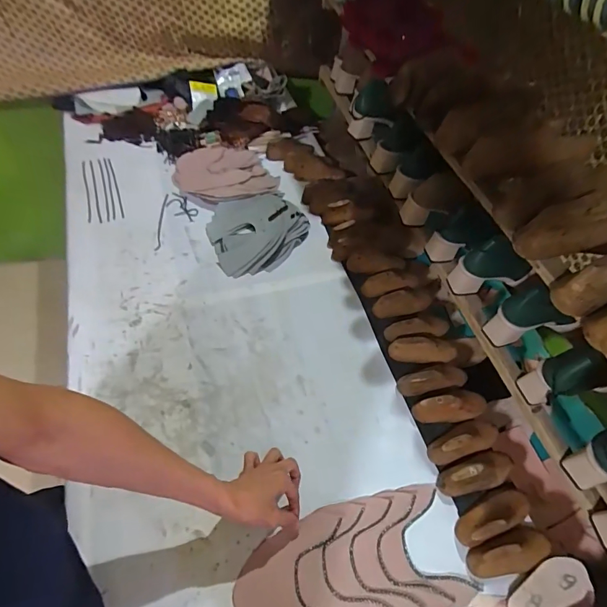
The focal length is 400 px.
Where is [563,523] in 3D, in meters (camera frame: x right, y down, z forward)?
(0.502, 0.424, 0.766)

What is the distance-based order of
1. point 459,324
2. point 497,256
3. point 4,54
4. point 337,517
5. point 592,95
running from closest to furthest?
point 337,517 < point 497,256 < point 592,95 < point 459,324 < point 4,54

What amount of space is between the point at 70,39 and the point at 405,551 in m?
1.561

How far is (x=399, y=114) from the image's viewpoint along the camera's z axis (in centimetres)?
81.8

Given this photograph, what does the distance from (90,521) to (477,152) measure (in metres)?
0.801

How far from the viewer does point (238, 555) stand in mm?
575

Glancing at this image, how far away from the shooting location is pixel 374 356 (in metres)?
0.792

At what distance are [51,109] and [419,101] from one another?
3.598ft

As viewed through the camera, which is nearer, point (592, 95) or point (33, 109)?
point (592, 95)

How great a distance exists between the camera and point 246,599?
0.544 m

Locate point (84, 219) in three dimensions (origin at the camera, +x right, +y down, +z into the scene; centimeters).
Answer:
(-52.6, -20.2, 95.2)

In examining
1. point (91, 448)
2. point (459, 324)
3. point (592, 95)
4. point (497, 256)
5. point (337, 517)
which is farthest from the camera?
point (459, 324)

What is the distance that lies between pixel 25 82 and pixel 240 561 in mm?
1415

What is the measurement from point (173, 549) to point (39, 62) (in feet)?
4.514

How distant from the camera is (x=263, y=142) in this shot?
115.3 centimetres

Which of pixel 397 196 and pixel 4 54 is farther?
pixel 4 54

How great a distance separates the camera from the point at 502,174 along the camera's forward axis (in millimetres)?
630

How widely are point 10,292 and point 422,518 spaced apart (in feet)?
6.673

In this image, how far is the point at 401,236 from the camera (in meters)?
1.079

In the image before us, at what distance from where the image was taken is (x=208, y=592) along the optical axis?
0.547 m

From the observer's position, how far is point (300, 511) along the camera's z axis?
59.1 cm

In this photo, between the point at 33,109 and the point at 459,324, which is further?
the point at 33,109

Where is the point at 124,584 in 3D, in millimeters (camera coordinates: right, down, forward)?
(-246, 385, 543)
